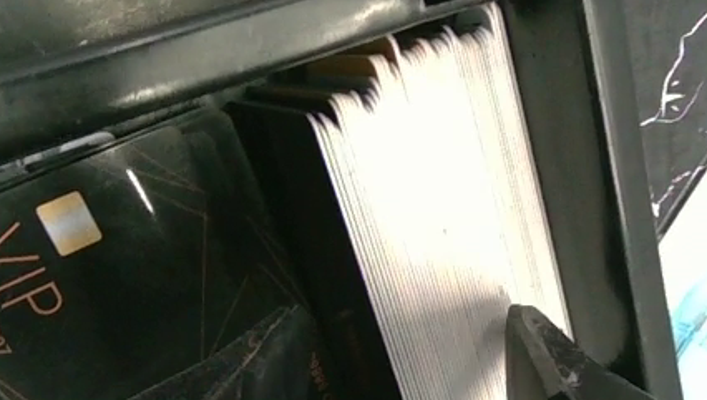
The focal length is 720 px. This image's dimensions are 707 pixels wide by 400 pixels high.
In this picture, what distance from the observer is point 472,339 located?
145 millimetres

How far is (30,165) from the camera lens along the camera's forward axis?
0.151 meters

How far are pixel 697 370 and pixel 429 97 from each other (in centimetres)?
19.2

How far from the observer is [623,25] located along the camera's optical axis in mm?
122

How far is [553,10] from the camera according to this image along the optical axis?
123 millimetres

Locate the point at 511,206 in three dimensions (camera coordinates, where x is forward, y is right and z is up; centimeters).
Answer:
(14.2, 3.2, -0.1)

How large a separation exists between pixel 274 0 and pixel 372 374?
8.5 cm

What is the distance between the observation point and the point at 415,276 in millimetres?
137

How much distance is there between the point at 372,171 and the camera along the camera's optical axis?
129mm

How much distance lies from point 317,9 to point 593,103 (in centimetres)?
5.3

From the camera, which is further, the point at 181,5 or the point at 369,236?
the point at 181,5

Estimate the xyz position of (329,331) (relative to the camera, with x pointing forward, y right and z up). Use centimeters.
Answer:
(17.3, -0.5, -3.1)

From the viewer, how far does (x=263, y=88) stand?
146 millimetres

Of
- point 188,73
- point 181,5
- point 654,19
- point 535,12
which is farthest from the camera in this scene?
point 654,19

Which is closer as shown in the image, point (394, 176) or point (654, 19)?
point (394, 176)

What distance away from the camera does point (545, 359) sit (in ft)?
0.339

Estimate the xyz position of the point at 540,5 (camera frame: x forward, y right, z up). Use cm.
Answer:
(12.5, 3.3, 3.4)

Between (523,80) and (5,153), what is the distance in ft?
0.289

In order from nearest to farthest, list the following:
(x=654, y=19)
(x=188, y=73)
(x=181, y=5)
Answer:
(x=188, y=73)
(x=181, y=5)
(x=654, y=19)

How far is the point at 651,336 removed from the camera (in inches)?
5.50

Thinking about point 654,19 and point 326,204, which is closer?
point 326,204

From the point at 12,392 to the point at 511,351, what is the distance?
102 millimetres

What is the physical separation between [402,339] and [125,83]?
0.072 metres
